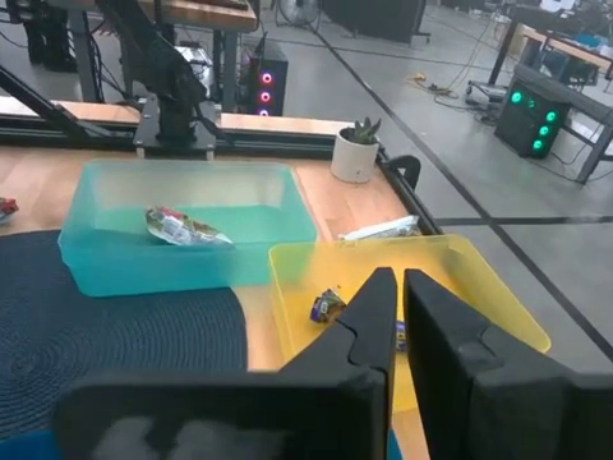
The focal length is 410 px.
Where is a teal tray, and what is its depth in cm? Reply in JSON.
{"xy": [239, 196], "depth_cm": 60.8}
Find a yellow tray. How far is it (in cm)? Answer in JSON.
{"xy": [313, 267], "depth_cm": 47.9}
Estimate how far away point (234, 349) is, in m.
0.404
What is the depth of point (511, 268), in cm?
210.3
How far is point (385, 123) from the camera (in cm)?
346.9
